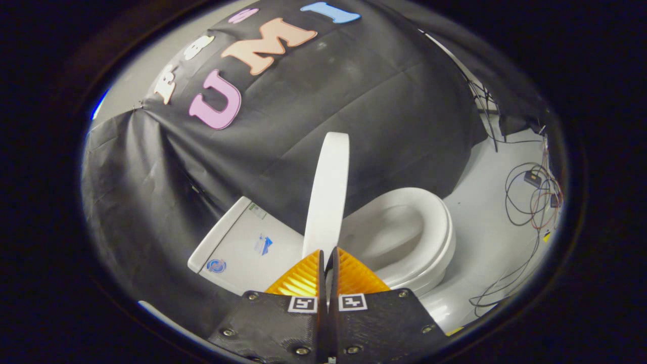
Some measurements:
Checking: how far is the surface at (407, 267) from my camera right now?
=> 29.8 cm
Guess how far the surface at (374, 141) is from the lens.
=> 63.3 cm
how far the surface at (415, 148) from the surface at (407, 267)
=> 55.1 cm
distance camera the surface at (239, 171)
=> 78.2 cm
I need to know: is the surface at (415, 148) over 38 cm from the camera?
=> yes
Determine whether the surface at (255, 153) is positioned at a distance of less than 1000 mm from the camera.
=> yes
